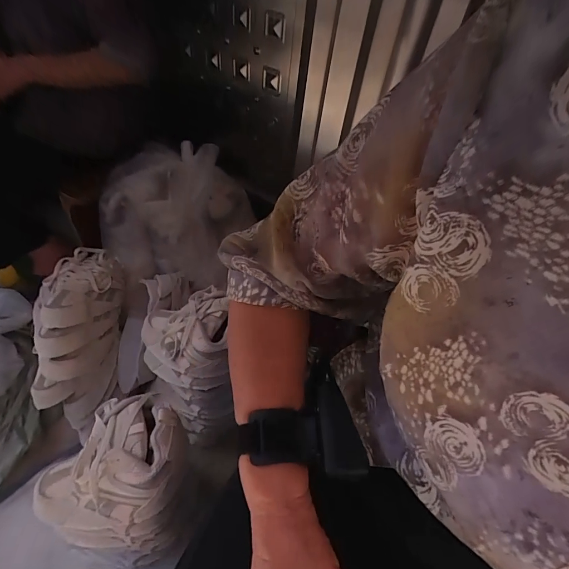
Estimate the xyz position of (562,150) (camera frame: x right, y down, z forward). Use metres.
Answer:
(0.111, -0.053, 0.140)

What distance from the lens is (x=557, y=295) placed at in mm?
157

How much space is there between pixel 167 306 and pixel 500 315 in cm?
63.0

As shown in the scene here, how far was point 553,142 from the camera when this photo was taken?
5.56 inches

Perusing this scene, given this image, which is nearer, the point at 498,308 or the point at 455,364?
the point at 498,308

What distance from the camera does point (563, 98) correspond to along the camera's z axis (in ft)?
0.447

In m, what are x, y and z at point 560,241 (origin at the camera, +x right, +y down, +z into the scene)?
(0.118, -0.018, 0.151)

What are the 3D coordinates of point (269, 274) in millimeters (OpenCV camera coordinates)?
(-12, -8, 267)

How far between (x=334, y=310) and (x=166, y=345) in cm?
36.6

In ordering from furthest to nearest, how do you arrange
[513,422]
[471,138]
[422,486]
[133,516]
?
[133,516] > [422,486] > [513,422] > [471,138]

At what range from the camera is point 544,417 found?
16.9 cm

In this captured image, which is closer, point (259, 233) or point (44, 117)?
point (259, 233)

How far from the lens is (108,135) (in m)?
0.890

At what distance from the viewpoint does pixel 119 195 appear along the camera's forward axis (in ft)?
2.651

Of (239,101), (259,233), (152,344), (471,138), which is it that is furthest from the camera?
(239,101)

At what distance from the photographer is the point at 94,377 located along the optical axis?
2.257 feet

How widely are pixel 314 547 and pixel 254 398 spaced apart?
0.333 feet

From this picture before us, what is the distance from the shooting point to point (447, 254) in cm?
16.9

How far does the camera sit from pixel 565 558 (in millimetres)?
168

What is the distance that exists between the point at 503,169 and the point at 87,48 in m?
0.859

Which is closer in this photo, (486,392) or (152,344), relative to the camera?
(486,392)

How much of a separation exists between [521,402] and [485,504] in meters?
0.067

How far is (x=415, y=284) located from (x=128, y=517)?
1.451ft
